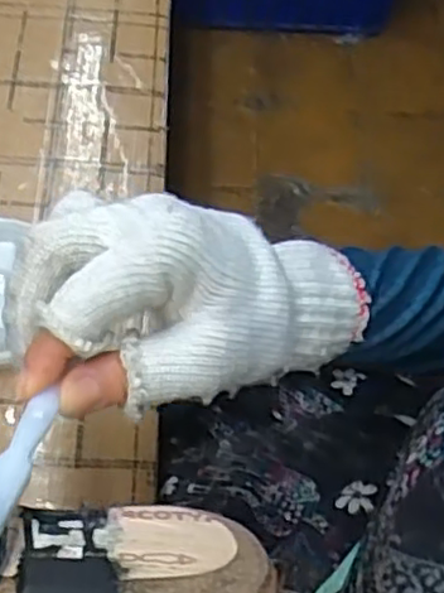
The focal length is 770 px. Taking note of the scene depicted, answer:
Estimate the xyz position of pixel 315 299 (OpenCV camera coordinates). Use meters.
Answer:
(0.038, 0.001, 0.315)

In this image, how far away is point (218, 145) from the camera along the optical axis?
1.517 meters

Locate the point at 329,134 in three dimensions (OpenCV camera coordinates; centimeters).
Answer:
(21.8, -33.0, 158.0)

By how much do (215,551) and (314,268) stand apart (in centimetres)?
13.1

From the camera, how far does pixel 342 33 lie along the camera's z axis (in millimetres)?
1734

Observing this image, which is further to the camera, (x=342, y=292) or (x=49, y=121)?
(x=49, y=121)

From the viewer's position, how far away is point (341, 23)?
5.634 feet

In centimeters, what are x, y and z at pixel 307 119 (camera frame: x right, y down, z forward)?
(17.3, -36.2, 158.4)

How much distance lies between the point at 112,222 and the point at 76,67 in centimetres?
28.5

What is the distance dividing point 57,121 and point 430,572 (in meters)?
0.378

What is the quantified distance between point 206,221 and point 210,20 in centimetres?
147.8

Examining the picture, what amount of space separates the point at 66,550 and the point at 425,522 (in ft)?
0.346

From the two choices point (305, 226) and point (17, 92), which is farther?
point (305, 226)

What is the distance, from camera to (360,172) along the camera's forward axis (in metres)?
1.541

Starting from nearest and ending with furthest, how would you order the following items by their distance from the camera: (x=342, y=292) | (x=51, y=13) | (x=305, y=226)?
(x=342, y=292) → (x=51, y=13) → (x=305, y=226)

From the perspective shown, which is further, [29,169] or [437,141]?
[437,141]

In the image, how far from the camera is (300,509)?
445 millimetres

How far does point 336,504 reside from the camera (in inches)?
15.98

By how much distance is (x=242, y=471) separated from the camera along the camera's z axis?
449 millimetres

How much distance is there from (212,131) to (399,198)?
0.389 m

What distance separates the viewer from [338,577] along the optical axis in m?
0.375

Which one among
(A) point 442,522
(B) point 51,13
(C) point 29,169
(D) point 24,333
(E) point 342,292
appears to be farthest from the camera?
(B) point 51,13

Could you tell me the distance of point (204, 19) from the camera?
1.654 meters
